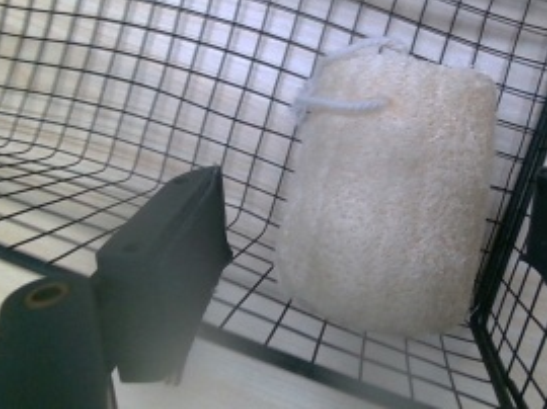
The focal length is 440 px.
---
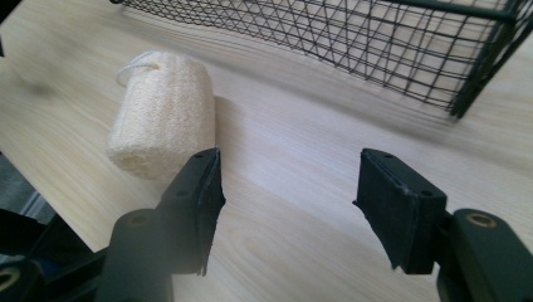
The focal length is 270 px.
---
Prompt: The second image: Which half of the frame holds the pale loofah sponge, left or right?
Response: Left

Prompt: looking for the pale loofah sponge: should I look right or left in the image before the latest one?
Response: Right

